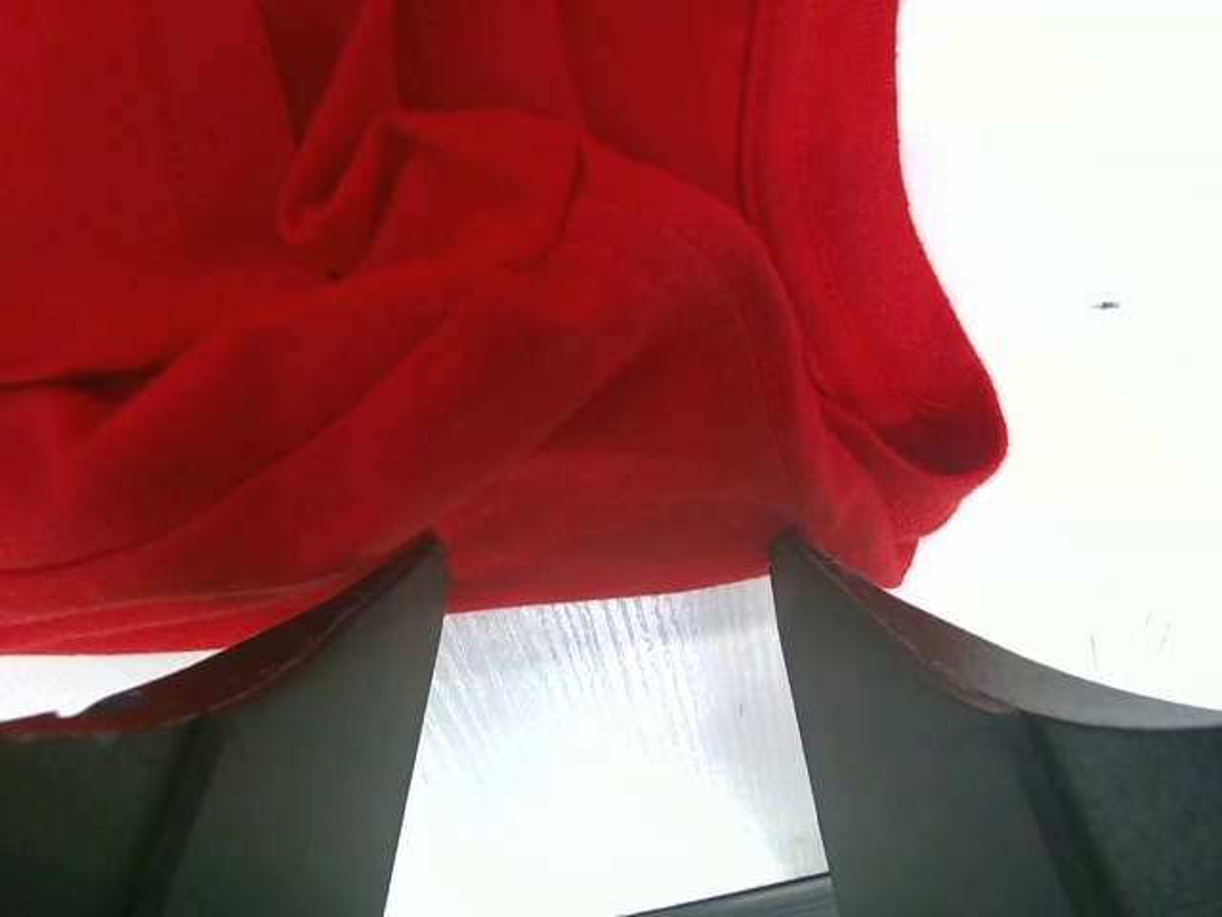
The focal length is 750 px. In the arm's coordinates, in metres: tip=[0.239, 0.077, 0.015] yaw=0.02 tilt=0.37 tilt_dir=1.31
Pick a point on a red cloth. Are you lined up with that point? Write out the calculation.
Red cloth: at (558, 285)
Spot straight below the gripper: (606, 556)
Offset right in the picture ≈ -0.008 m
Offset up in the picture ≈ 0.061 m
Picture right, in the arm's axes = (cos(yaw), sin(yaw)) = (cos(0.02), sin(0.02)) = (1.000, 0.020)
Picture up, in the arm's axes = (-sin(yaw), cos(yaw)) = (-0.020, 1.000)
Move = offset right × picture right + offset up × picture up = -0.008 × (1.000, 0.020) + 0.061 × (-0.020, 1.000) = (-0.009, 0.061) m
Target = tip + move = (0.239, 0.077) + (-0.009, 0.061) = (0.230, 0.138) m
Length of the move = √((-0.009)² + 0.061²) = 0.062 m
Lined up (within 0.02 m)? 0.062 ≥ 0.02, so no
